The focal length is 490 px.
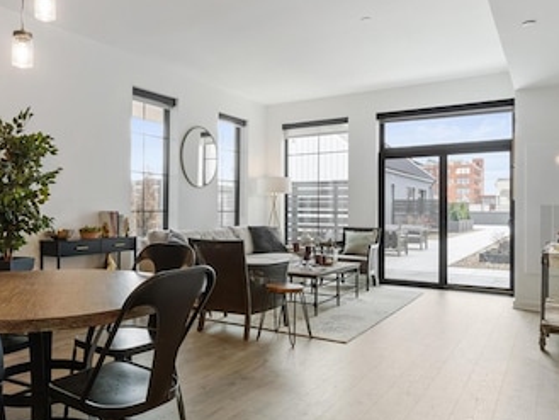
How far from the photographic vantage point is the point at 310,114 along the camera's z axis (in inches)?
320

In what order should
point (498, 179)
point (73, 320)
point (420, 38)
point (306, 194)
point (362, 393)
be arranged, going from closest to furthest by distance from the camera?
1. point (73, 320)
2. point (362, 393)
3. point (420, 38)
4. point (498, 179)
5. point (306, 194)

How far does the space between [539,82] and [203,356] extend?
4.87 m

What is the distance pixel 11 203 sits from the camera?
3.29 meters

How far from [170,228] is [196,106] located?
174 cm

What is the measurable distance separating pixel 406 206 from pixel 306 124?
206cm

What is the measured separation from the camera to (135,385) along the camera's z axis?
1802mm

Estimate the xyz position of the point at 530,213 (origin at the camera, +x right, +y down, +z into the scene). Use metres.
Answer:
(2.88, 0.04, 6.17)

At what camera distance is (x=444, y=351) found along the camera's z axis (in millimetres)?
4121

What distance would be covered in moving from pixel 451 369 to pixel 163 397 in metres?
2.56

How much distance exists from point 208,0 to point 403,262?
494cm

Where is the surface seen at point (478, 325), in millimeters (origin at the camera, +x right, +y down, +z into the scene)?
(1885, 1118, 5060)

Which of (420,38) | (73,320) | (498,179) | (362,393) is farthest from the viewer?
(498,179)

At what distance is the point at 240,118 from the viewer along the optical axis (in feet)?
25.1

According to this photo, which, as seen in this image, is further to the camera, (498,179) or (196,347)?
(498,179)

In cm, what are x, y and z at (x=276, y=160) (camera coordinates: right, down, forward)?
(-10, -84, 837)

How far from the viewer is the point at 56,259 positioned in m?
4.33

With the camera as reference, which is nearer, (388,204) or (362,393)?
(362,393)

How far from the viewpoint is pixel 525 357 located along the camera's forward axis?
4023 millimetres

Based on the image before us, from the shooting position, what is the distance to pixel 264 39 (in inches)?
205

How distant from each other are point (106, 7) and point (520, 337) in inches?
185

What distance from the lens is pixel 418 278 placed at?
7.49 meters

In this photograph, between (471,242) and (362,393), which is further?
(471,242)
